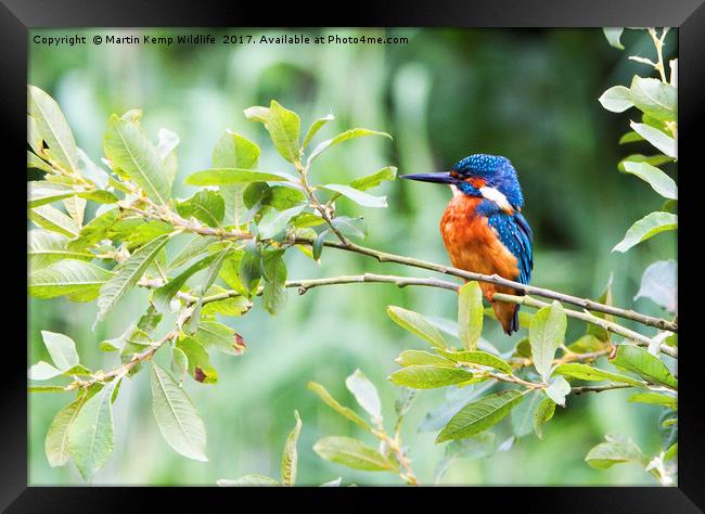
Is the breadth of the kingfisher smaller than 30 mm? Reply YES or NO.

NO

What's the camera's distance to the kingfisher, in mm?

990

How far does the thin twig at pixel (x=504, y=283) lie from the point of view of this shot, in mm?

813

